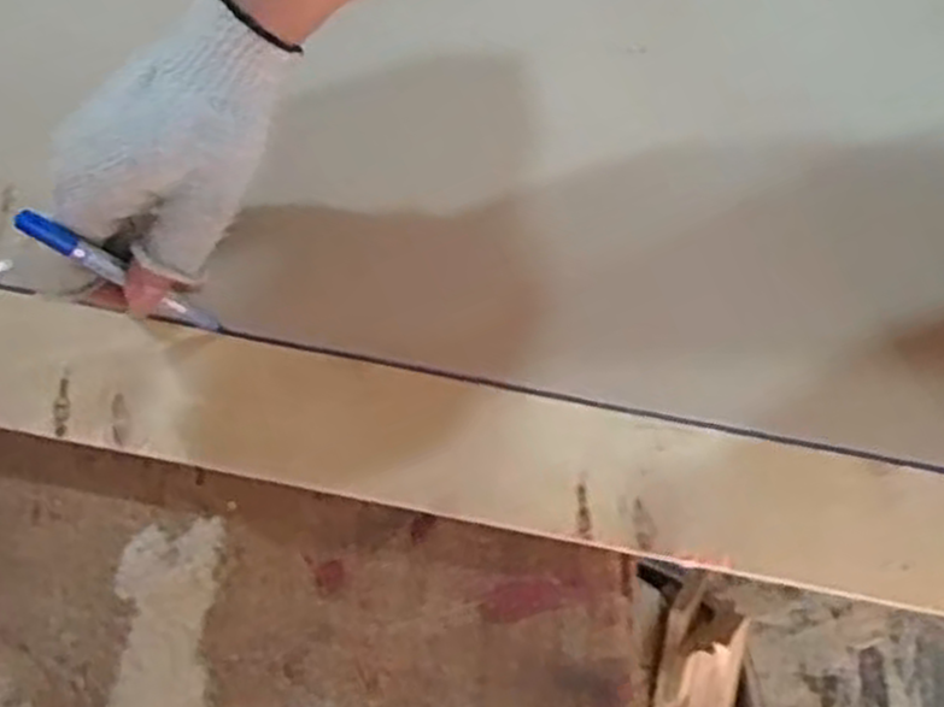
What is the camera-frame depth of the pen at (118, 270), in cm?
43.4
